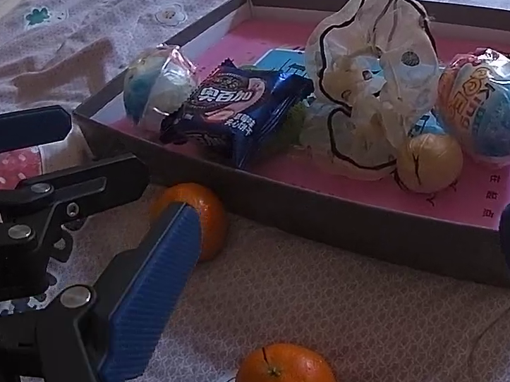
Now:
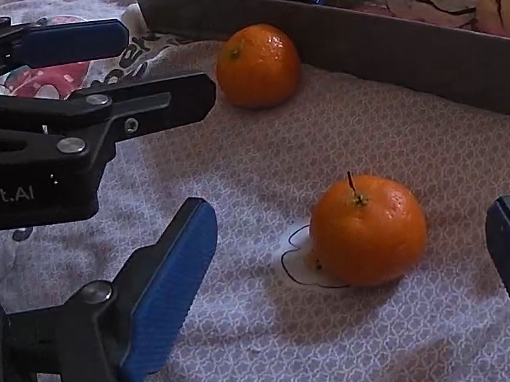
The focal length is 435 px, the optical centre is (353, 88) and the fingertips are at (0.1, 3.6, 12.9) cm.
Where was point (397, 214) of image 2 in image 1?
out of view
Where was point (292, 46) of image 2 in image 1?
[219, 205]
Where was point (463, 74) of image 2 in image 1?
[377, 239]
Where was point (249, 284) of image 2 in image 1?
out of view
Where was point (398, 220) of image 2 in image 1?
out of view
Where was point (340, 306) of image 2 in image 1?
out of view
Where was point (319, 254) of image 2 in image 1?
out of view
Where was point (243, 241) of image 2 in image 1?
out of view
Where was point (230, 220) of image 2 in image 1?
[170, 367]
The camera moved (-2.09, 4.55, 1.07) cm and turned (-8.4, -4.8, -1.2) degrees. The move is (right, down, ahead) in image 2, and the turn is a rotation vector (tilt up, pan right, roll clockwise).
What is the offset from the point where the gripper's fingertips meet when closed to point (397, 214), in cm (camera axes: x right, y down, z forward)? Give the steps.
In image 1: out of view, so can't triangulate
Depth ≈ 13.1 cm
Right of the camera = (x - centre x) × depth / focal length = (397 - 353) × 13.1 / 435 = 1.3 cm
Down from the camera = (y - centre y) × depth / focal length = (214 - 88) × 13.1 / 435 = 3.8 cm
Offset = (right, down, depth) - fingertips = (1.3, 3.8, 13.1) - (0.1, 3.6, 12.9) = (1.2, 0.2, 0.2) cm
Between the fingers? yes
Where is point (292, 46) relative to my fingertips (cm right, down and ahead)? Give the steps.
In image 1: (219, 205)
Lens distortion: too large to triangulate
Depth ≈ 19.7 cm
Right of the camera = (x - centre x) × depth / focal length = (292 - 353) × 19.7 / 435 = -2.8 cm
Down from the camera = (y - centre y) × depth / focal length = (46 - 88) × 19.7 / 435 = -1.9 cm
Offset = (right, down, depth) - fingertips = (-2.8, -1.9, 19.7) - (0.1, 3.6, 12.9) = (-2.9, -5.5, 6.8) cm
Between the fingers? no
